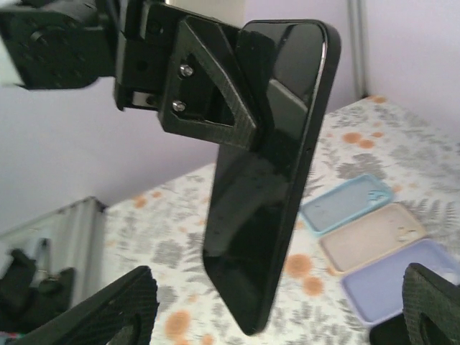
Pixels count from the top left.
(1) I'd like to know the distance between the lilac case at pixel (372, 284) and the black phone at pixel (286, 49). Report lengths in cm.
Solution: 37.4 cm
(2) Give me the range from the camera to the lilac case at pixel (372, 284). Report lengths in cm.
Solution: 41.7 cm
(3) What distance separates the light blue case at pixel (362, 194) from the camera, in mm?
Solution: 546 mm
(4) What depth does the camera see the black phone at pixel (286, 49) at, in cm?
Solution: 12.6 cm
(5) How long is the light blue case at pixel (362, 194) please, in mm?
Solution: 159 mm
